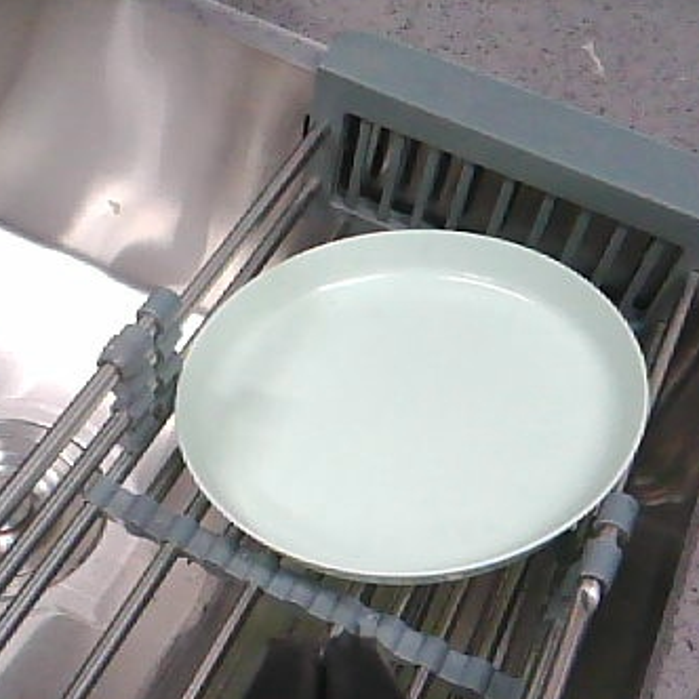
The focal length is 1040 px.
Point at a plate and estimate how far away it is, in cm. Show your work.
Location: (407, 403)
Endpoints: (175, 407), (647, 407)
Size in pixels = 647 - 175 = 472 px
Physical size ≈ 17.8 cm
Distance from the camera = focal length × physical size / size in pixels = 1040 × 17.8 / 472 = 39.2 cm
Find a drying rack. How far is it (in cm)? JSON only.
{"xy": [413, 140], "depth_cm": 46.4}
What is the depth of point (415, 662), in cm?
38.6
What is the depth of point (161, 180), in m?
0.561
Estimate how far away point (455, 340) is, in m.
0.442
